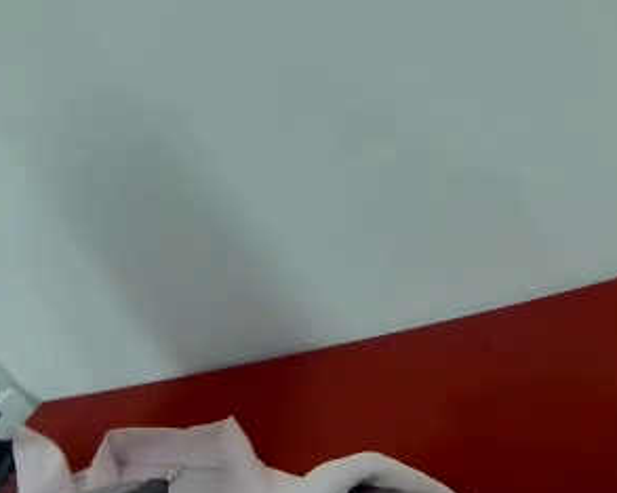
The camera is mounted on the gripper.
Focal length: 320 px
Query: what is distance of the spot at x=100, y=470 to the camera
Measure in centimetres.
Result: The depth is 24 cm.
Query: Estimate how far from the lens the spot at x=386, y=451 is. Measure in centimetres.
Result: That's 20 cm.
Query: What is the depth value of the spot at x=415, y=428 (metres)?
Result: 0.20 m.
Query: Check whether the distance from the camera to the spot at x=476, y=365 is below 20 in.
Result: Yes
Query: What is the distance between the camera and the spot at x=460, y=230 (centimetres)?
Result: I'd say 26 cm.
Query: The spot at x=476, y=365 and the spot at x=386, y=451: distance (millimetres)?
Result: Estimated: 101 mm.
